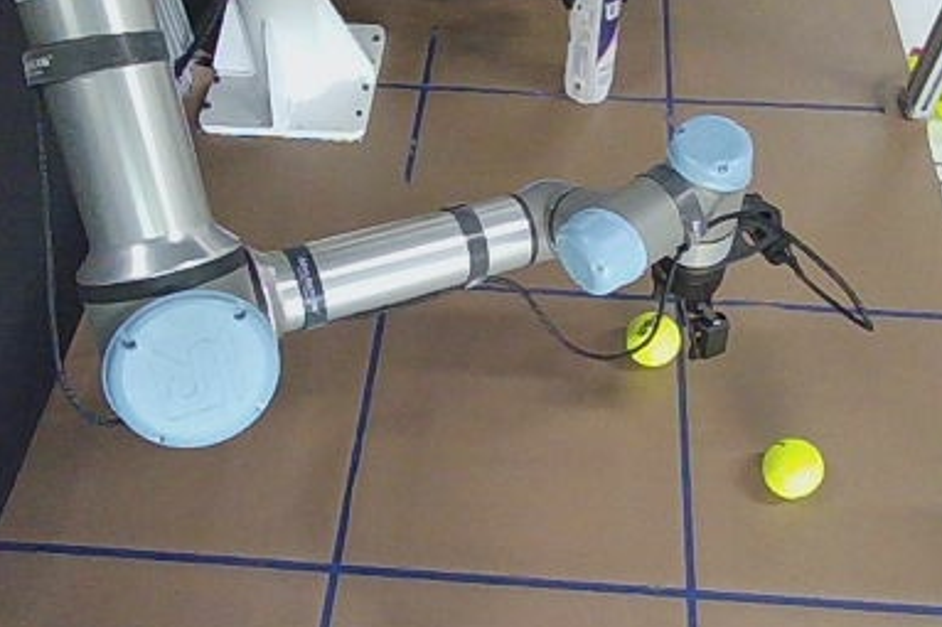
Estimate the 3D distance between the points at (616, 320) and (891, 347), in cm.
36.1
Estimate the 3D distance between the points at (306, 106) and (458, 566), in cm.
78.3
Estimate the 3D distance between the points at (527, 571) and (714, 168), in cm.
49.9
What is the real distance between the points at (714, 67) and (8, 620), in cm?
126.9
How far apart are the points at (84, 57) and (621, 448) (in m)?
0.743
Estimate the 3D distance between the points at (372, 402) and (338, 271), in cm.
36.2
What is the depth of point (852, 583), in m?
1.012
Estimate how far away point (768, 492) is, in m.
1.068
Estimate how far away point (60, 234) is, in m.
0.622
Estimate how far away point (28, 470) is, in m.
1.087
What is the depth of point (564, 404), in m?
1.140
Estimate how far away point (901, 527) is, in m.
1.051
